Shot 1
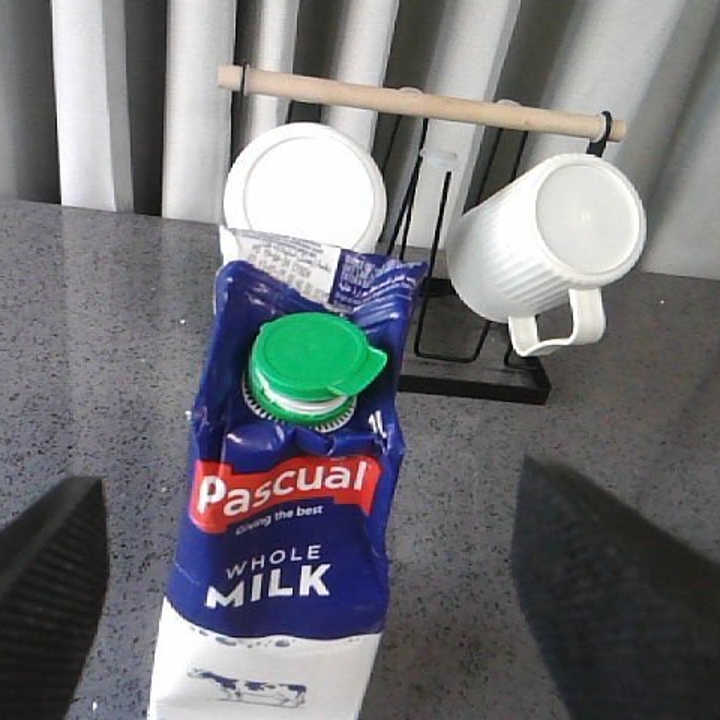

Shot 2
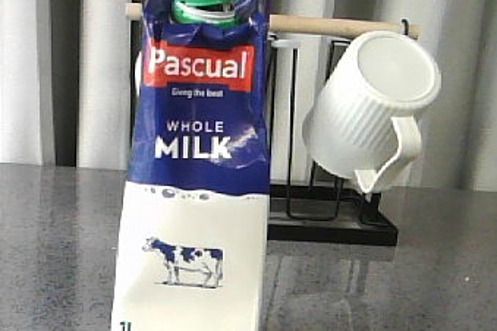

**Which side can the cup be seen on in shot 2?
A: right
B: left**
A

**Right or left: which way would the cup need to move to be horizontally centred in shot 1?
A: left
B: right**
A

